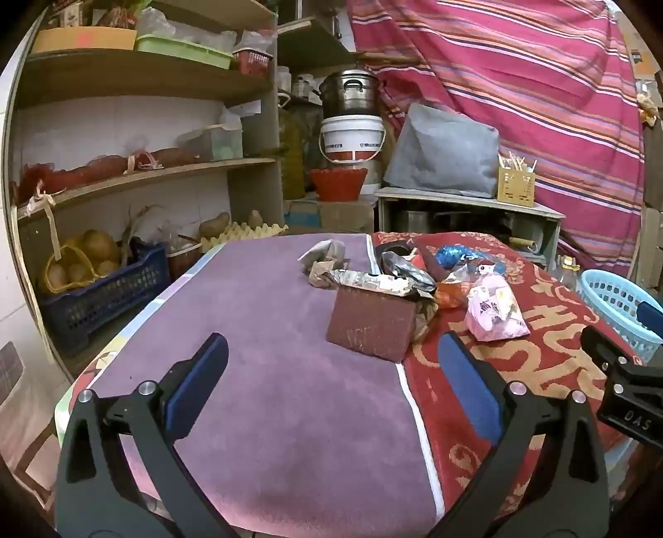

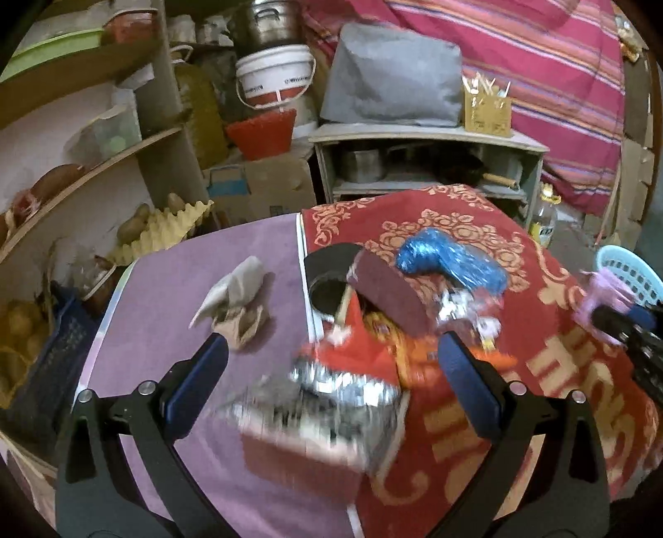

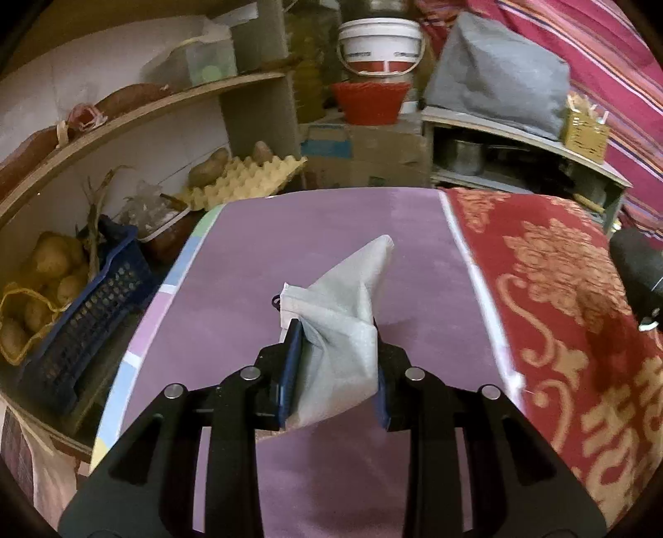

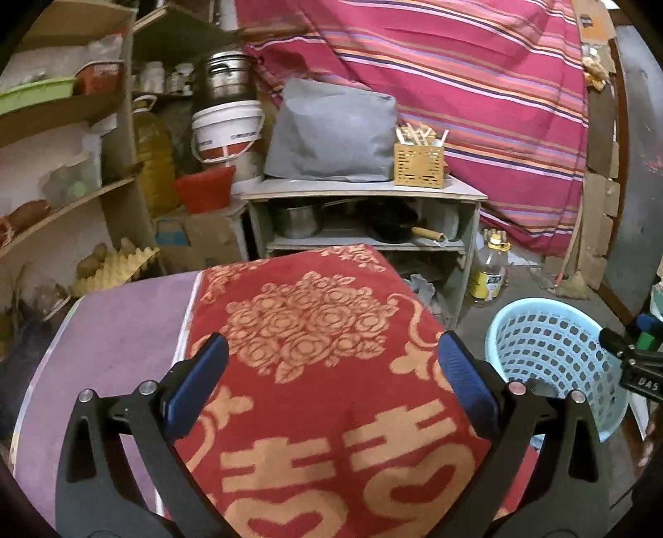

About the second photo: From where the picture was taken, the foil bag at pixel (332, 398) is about 5.4 inches away.
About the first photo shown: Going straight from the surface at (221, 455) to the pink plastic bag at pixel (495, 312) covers 10.4 inches.
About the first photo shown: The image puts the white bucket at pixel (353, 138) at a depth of 40.3 inches.
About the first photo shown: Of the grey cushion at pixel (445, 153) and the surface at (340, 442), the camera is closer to the surface at (340, 442).
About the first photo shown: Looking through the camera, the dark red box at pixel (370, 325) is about 9.6 inches away.
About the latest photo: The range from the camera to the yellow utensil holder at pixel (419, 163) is 27.4 inches.
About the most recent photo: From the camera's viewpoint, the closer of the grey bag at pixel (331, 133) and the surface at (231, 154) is the grey bag at pixel (331, 133).
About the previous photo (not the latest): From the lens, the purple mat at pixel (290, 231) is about 12.6 inches away.
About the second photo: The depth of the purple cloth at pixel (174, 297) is 12.4 inches.
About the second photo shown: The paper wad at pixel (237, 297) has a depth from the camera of 9.5 inches.
